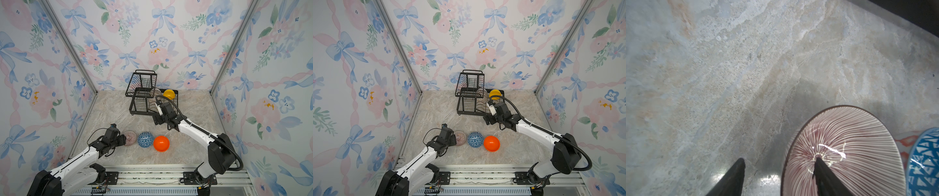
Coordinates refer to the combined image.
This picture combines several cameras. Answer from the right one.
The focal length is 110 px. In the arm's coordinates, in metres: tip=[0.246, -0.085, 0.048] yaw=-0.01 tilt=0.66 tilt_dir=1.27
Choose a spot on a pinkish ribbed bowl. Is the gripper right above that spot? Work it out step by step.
Pinkish ribbed bowl: pixel (854, 144)
Where the gripper would land: (779, 163)
Error right in the image ≈ 0.086 m
Error up in the image ≈ 0.010 m
Image right, in the arm's axes = (cos(yaw), sin(yaw)) = (cos(-0.01), sin(-0.01)) = (1.000, -0.010)
Image up, in the arm's axes = (-sin(yaw), cos(yaw)) = (0.010, 1.000)
Move = error right × image right + error up × image up = 0.086 × (1.000, -0.010) + 0.010 × (0.010, 1.000) = (0.086, 0.009) m
Goal = tip + move = (0.246, -0.085) + (0.086, 0.009) = (0.332, -0.076) m
Length of the move = √(0.086² + 0.009²) = 0.086 m
Lined up (within 0.02 m)? 0.086 ≥ 0.02, so no
